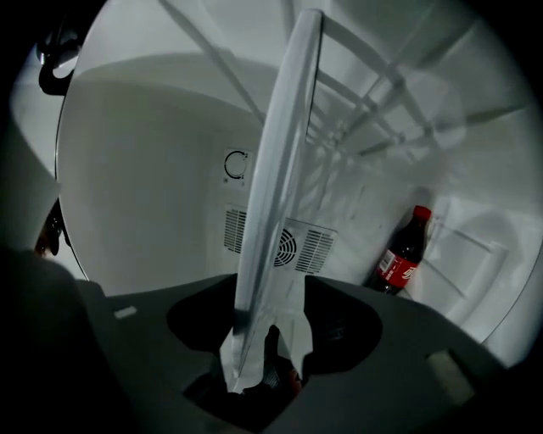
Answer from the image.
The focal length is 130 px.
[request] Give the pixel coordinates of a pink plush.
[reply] Can't see any pink plush
[request] fan vent visible? Return a boolean.
[reply] True
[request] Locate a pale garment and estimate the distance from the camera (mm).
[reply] No pale garment in this image
